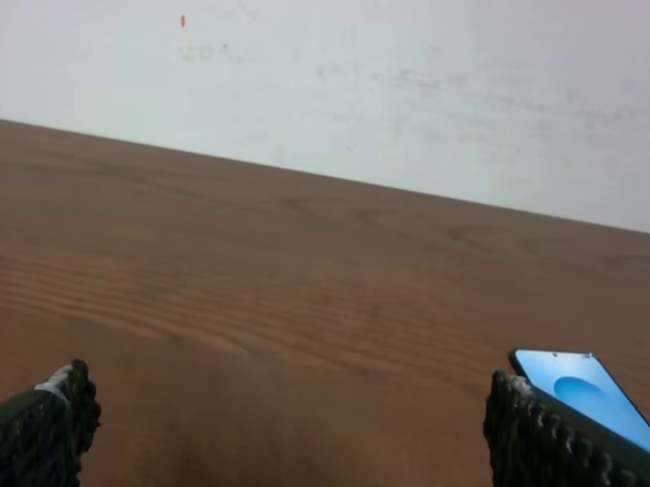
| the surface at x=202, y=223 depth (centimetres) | 45.3 |
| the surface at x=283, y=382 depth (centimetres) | 30.1 |
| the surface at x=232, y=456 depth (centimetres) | 24.9 |
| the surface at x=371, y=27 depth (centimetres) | 52.1 |
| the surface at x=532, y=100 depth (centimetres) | 56.1 |
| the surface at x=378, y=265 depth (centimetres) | 44.9 |
